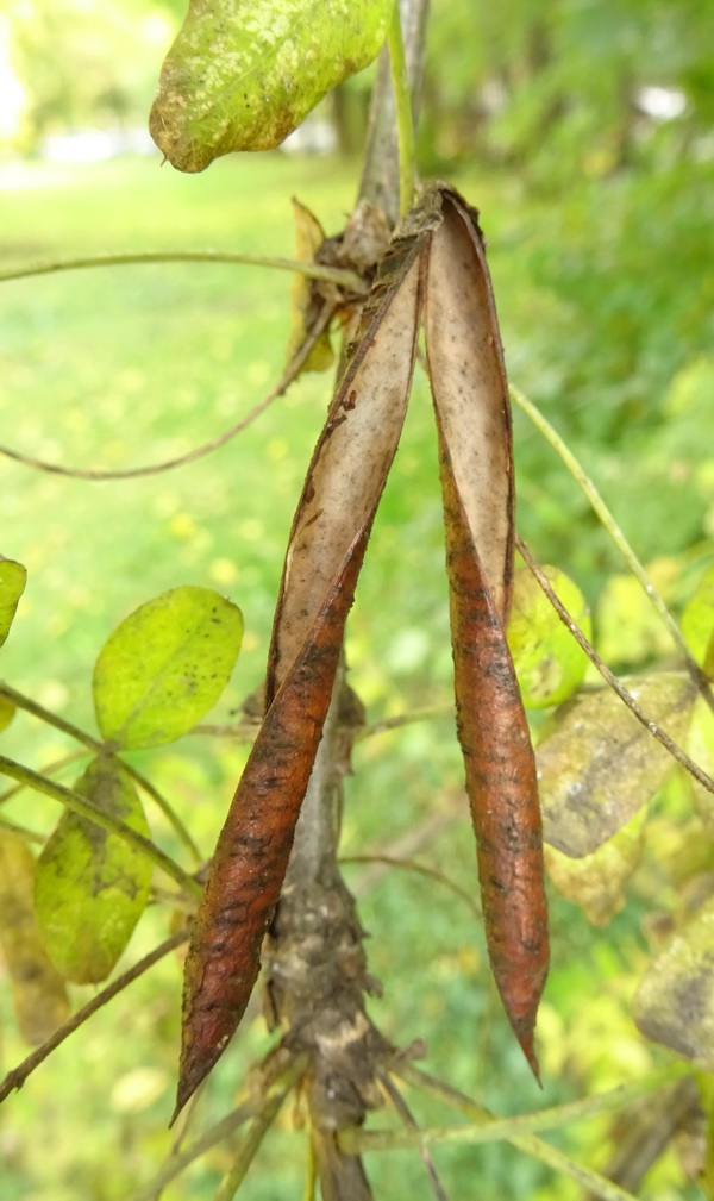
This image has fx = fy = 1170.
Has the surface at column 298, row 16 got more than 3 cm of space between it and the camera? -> yes
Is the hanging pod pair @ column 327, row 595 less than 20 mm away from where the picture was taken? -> no
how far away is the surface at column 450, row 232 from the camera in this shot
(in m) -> The surface at column 450, row 232 sits about 0.051 m away.
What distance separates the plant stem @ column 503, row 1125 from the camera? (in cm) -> Close to 6.0 cm.
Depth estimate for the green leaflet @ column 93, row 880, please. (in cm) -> The camera is 6.2 cm from the green leaflet @ column 93, row 880.
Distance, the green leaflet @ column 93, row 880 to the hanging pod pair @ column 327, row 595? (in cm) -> Straight line: 2.5 cm.
